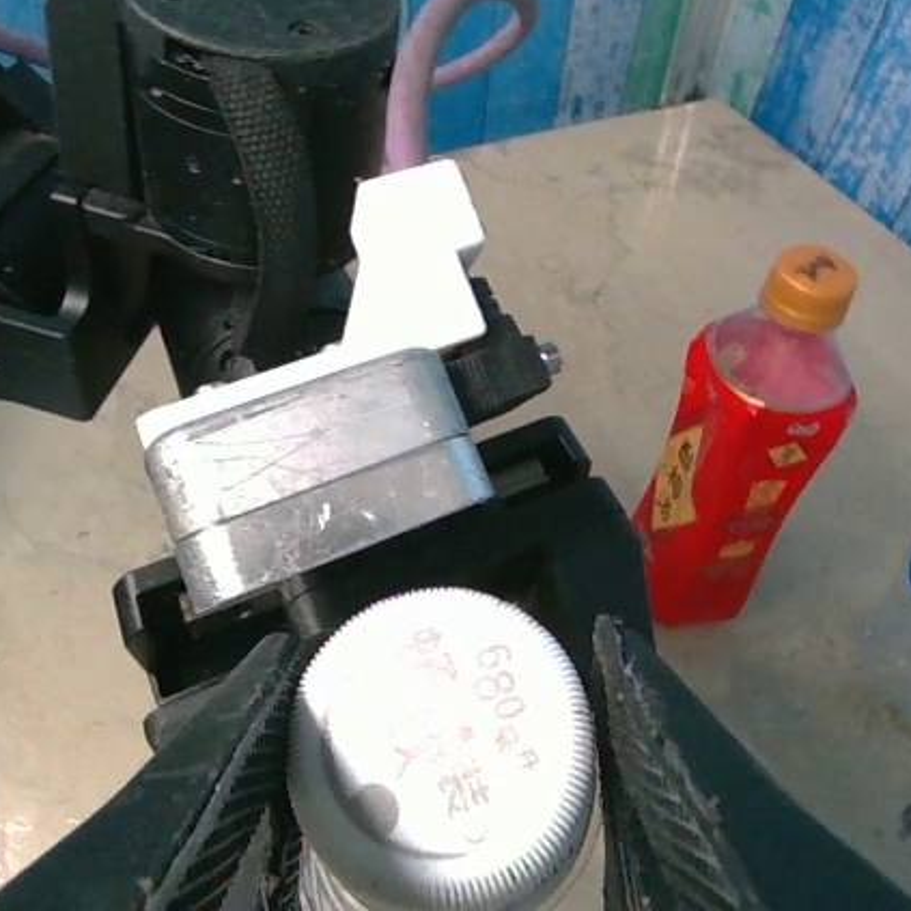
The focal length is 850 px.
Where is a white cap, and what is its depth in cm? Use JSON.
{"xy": [444, 776], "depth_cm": 7.8}
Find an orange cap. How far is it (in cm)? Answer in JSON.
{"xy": [808, 291], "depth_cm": 29.7}
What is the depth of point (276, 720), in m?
0.078
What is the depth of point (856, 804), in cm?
38.5
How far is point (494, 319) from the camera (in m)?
0.127
